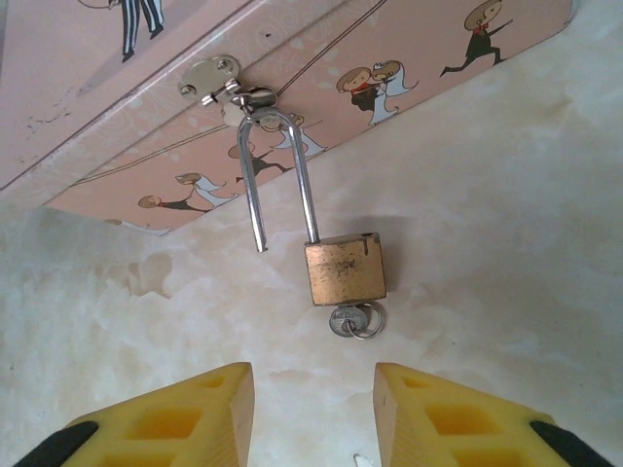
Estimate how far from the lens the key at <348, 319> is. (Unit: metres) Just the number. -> 0.164
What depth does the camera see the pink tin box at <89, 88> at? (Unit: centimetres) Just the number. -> 14.3
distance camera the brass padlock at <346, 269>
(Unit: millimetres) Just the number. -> 144
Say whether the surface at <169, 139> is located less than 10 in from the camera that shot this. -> Yep
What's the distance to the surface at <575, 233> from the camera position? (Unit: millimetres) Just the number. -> 130
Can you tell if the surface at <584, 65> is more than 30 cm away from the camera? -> Nope
